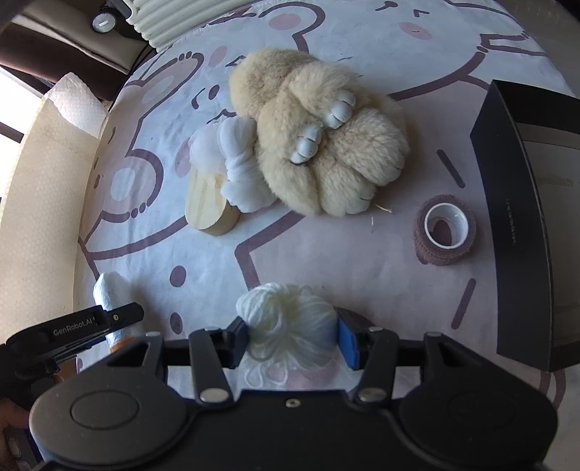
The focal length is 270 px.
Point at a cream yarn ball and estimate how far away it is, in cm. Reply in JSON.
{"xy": [286, 312], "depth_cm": 12.7}
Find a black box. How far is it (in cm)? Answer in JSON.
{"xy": [525, 216], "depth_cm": 10.8}
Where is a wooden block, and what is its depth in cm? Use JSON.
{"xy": [210, 206], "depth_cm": 20.9}
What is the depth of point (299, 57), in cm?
15.8
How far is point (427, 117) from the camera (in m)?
0.190
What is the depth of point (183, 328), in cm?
22.3
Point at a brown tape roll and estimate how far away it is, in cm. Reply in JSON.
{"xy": [443, 228], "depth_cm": 17.3}
